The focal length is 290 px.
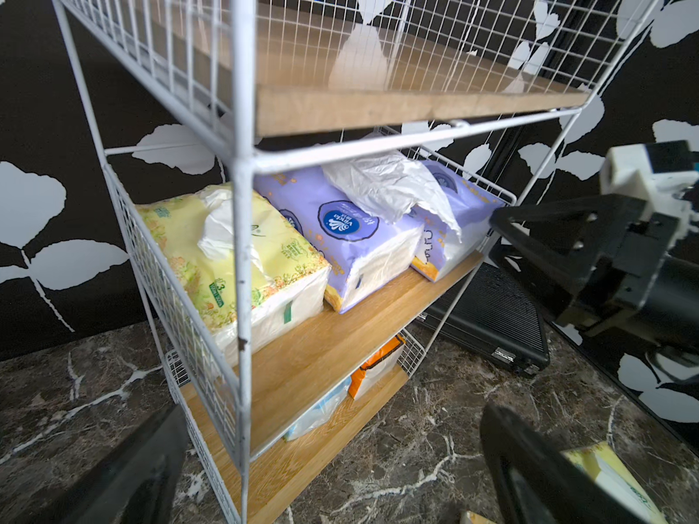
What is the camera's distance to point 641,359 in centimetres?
62.2

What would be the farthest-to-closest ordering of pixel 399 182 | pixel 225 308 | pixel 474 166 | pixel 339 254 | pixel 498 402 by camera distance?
pixel 474 166 → pixel 498 402 → pixel 399 182 → pixel 339 254 → pixel 225 308

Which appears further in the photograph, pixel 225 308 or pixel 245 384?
pixel 225 308

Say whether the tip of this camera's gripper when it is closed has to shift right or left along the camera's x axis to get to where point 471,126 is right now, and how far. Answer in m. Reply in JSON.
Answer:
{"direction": "right", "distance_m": 0.052}

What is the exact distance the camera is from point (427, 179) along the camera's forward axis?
9.41 inches

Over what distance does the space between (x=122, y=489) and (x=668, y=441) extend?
0.79m

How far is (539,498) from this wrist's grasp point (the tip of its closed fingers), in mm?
55

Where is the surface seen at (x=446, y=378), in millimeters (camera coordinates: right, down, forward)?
(164, 186, 514)

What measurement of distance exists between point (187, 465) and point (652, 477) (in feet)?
2.22

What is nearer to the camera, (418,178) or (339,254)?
(339,254)

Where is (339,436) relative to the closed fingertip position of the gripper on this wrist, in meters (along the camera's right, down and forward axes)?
(-0.010, 0.169, 0.298)

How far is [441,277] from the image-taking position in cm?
27.9

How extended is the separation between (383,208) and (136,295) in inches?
17.64

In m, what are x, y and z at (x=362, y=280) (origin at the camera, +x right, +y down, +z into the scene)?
(0.009, 0.012, 0.218)

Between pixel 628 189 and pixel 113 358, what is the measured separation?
23.75 inches

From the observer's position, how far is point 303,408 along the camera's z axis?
0.18 metres

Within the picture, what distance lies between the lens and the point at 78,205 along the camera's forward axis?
339 mm

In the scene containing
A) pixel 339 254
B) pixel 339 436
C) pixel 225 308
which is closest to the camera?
pixel 225 308

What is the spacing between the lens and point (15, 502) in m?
0.29

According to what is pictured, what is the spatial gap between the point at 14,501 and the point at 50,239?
261mm

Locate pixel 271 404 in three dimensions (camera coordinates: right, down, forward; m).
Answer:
(-0.047, 0.080, 0.178)

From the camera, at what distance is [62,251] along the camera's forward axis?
0.36 meters

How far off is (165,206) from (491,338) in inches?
20.54

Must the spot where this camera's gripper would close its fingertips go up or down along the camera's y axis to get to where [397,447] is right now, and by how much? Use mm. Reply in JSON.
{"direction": "down", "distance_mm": 192}

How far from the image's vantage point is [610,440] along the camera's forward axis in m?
0.51

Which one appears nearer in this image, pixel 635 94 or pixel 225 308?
pixel 225 308

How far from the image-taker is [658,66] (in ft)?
1.70
